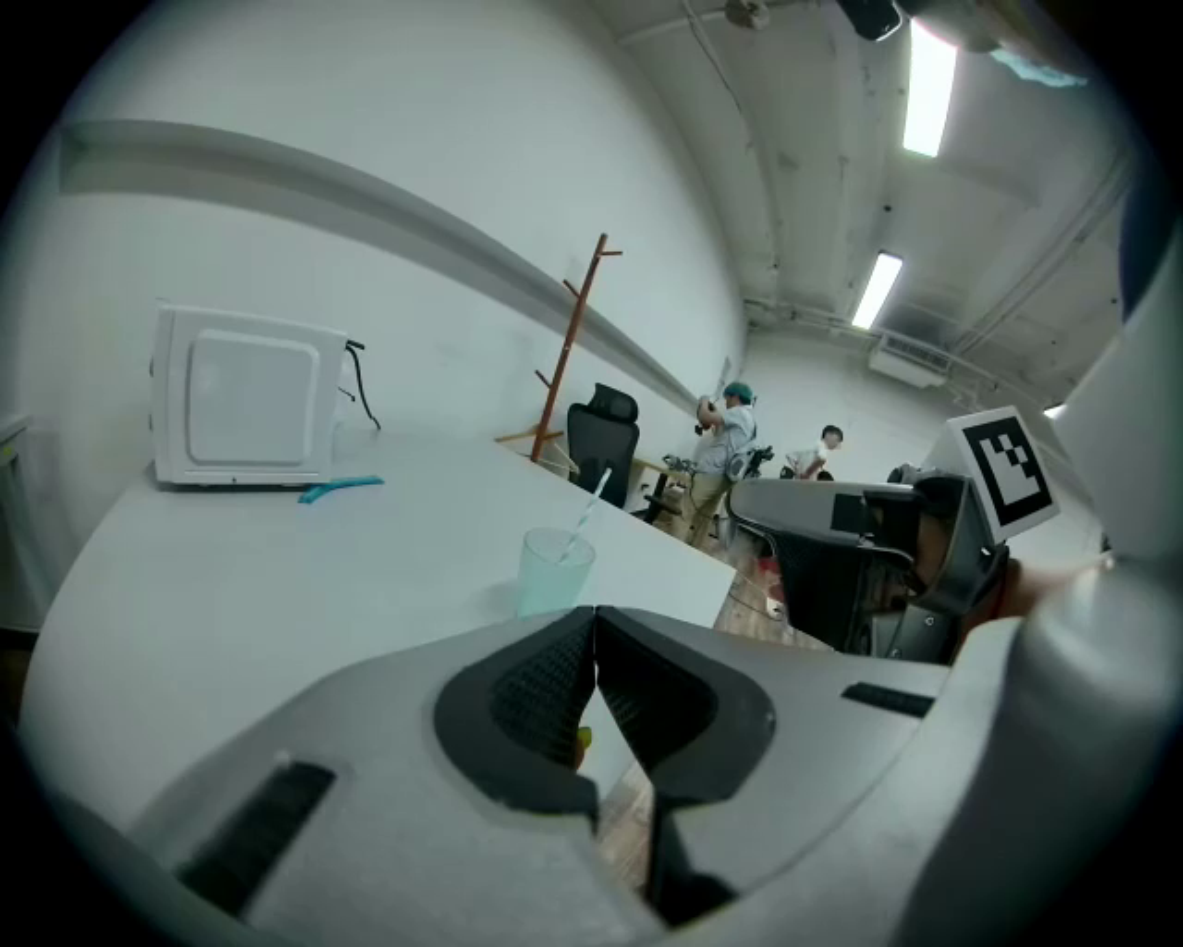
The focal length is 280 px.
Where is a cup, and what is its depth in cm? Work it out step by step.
Pixel: (548, 583)
Opposite edges: (521, 570), (585, 578)
Span in pixels = √((585 - 521)² + (578 - 570)²) = 64 px
Real span ≈ 6.5 cm
Distance from the camera = focal length × real span / span in pixels = 280 × 6.5 / 64 = 28.4 cm
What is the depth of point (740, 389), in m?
1.945
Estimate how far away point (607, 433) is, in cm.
154.8
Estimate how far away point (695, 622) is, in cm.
36.5
